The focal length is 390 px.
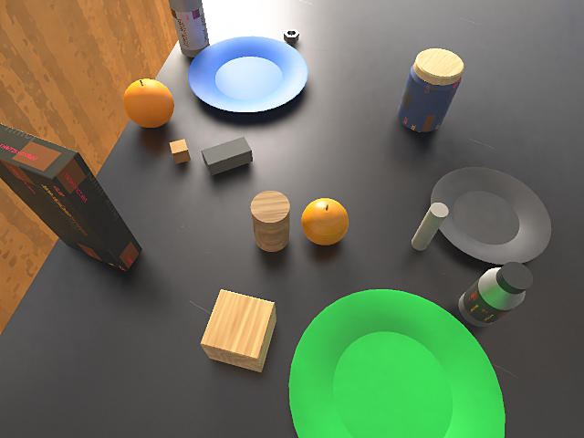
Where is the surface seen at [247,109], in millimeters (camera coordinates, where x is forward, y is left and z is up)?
(629, 71, 178)

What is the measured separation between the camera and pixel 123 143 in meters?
0.60

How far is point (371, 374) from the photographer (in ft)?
1.39

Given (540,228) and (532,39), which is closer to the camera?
(540,228)

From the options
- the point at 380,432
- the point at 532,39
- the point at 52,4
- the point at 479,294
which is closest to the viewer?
the point at 380,432

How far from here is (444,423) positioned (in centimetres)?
39.8

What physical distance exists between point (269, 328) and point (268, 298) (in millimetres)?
64

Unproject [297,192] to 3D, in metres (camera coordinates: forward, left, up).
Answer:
(0.558, -0.009, 0.037)

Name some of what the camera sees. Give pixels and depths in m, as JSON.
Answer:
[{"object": "cube", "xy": [240, 330], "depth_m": 0.390}, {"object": "block", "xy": [227, 155], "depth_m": 0.562}, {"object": "cylinder", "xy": [271, 220], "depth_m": 0.448}, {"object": "plate", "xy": [492, 215], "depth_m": 0.536}]

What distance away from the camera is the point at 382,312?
0.45 m

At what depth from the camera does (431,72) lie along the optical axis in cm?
54.1

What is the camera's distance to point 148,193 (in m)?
0.55

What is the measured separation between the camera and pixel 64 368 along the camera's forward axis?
16.77 inches

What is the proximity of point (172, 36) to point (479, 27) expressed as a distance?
3.458ft

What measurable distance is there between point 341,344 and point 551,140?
1.580 ft

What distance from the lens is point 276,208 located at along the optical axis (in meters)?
0.46

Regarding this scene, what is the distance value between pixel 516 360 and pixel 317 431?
23.8 cm

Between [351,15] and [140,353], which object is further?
[351,15]
